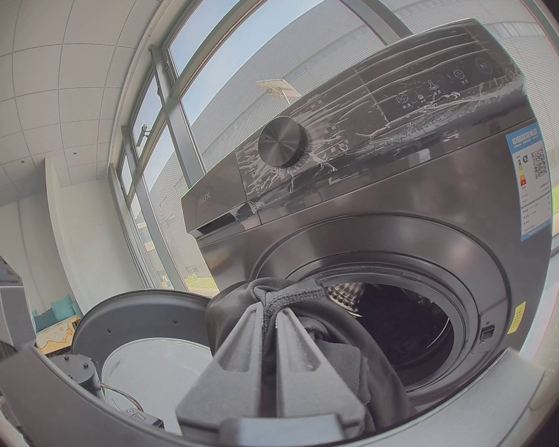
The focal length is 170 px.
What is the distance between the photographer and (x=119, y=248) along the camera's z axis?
8.059 feet

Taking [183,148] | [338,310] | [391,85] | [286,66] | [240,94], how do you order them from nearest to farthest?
[338,310], [391,85], [286,66], [240,94], [183,148]

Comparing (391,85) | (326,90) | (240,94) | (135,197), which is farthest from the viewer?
(135,197)

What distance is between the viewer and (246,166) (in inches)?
9.00

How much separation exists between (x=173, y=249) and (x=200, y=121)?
5.375ft

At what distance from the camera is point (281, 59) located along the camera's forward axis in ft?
2.364

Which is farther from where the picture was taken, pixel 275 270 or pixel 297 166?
pixel 275 270

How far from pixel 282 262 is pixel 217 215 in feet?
0.432

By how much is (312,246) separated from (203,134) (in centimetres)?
137.2

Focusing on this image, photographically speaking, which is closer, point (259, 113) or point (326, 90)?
point (326, 90)

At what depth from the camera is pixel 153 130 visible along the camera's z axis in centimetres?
147.2

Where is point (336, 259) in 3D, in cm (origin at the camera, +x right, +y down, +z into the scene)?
(7.3, 4.7, 21.5)

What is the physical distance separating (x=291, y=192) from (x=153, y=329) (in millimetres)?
319

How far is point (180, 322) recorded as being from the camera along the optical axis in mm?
246

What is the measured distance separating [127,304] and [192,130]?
58.08 inches

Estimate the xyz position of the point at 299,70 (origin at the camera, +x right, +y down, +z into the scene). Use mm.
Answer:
(119, -792, 701)

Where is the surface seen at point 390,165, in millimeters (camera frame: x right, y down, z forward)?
(106, -54, 143)

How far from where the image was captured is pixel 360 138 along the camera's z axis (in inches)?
5.69

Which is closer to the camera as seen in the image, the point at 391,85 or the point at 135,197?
the point at 391,85

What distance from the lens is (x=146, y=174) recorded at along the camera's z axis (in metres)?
1.997

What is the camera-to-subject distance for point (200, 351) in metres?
0.253

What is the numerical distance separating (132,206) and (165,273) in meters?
1.556

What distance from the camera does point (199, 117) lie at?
1.164m
